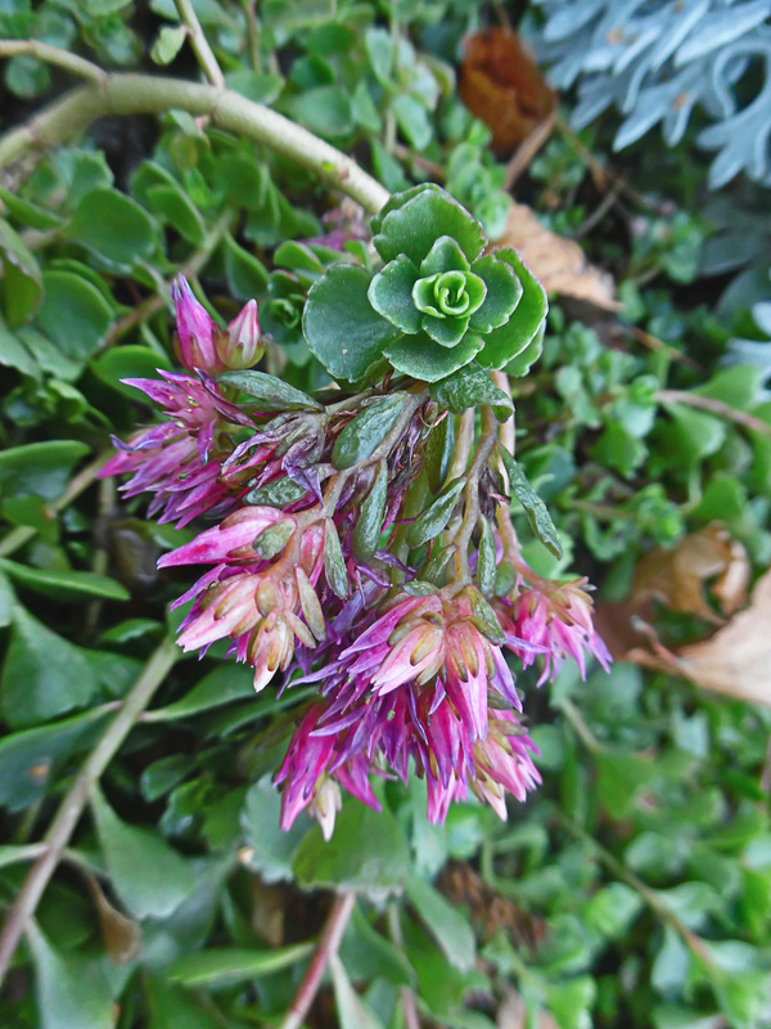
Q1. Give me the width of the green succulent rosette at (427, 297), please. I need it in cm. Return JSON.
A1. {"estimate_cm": 2.9}

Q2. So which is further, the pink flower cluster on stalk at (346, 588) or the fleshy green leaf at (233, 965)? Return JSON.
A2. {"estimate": "fleshy green leaf"}

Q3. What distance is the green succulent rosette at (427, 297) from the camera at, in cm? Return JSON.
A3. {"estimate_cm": 12.5}

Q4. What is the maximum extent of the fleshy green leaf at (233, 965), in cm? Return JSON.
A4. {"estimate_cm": 2.2}

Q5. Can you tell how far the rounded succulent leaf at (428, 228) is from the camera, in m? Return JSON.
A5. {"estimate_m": 0.128}

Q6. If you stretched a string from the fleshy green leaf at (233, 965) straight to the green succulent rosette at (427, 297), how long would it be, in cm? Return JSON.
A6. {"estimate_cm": 10.2}

